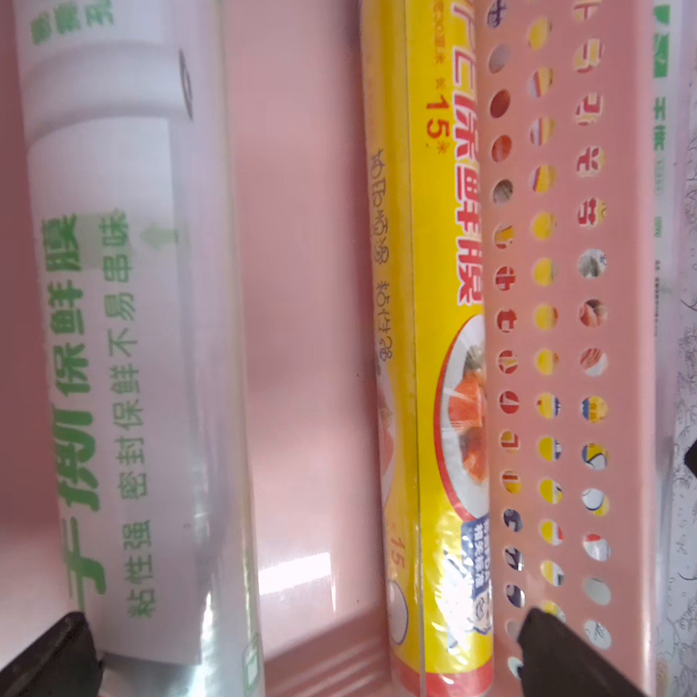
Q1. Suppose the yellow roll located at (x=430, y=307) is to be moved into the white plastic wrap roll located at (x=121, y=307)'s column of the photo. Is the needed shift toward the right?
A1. No.

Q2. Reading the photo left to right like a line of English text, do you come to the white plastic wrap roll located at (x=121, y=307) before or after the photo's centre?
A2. Before.

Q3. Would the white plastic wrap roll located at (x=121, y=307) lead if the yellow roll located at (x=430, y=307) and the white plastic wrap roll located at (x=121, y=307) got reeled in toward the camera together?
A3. Yes.

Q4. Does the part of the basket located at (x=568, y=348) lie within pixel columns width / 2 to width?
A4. Yes.

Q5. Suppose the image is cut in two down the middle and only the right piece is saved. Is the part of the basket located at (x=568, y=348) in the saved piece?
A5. Yes.

